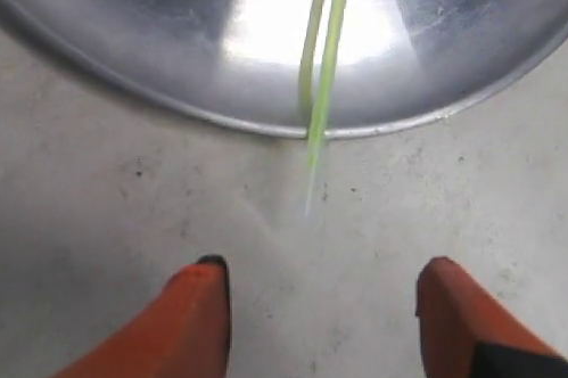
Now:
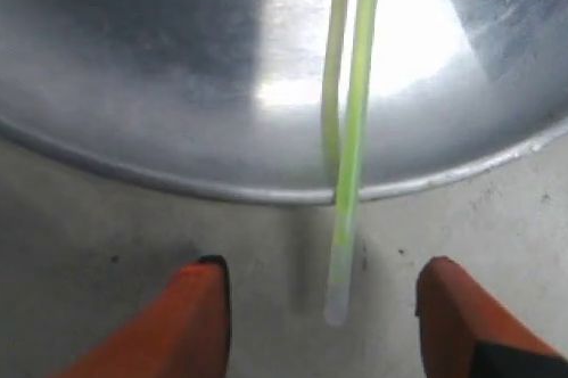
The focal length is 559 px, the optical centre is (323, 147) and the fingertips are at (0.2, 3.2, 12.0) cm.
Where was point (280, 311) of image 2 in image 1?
[259, 224]
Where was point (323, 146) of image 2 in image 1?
[299, 96]
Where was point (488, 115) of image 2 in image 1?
[420, 88]
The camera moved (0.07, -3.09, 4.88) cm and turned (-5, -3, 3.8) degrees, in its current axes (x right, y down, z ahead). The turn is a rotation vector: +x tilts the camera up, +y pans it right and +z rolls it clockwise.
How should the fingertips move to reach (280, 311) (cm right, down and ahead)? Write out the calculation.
Same point in image 1: (259, 224)
Lens distortion: small
Corrected for the turn = (259, 224) rotated by (5, 3, -3.8) degrees = (292, 178)
Parallax in y = 178 − 311 = -133 px
Pixels from centre = 178 − 147 = 31 px
Depth = (focal length × move down − pixels from centre × move ahead) / parallax = (559 × (-3.09) − 31 × 4.88) / (-133) = (-1727.31 − 151.28) / (-133) = -1878.59 / (-133) = 14.1 cm
Right of the camera = (x − centre x) × depth / focal length = (280 − 323) × 14.1 / 559 = -1.1 cm
Down from the camera = (y − centre y) × depth / focal length = (311 − 147) × 14.1 / 559 = 4.1 cm
From the fingertips = (right, down, depth) − fingertips = (-1.1, 4.1, 14.1) − (0.2, 3.2, 12.0) = (-1.3, 0.9, 2.1) cm
If I closed now, would that point be between the fingertips? no
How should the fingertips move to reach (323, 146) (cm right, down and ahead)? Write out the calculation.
Same point in image 1: (299, 96)
Lens distortion: small
Corrected for the turn = (299, 96) rotated by (5, 3, -3.8) degrees = (323, 47)
Parallax in y = 47 − 146 = -99 px
Pixels from centre = 47 − 147 = -100 px
Depth = (focal length × move down − pixels from centre × move ahead) / parallax = (559 × (-3.09) − (-100) × 4.88) / (-99) = (-1727.31 − (-488)) / (-99) = -1239.31 / (-99) = 12.5 cm
Right of the camera = (x − centre x) × depth / focal length = (323 − 323) × 12.5 / 559 = 0.0 cm
Down from the camera = (y − centre y) × depth / focal length = (146 − 147) × 12.5 / 559 = 0.0 cm
From the fingertips = (right, down, depth) − fingertips = (0.0, 0.0, 12.5) − (0.2, 3.2, 12.0) = (-0.2, -3.2, 0.5) cm
If I closed now, would that point be between the fingertips? no
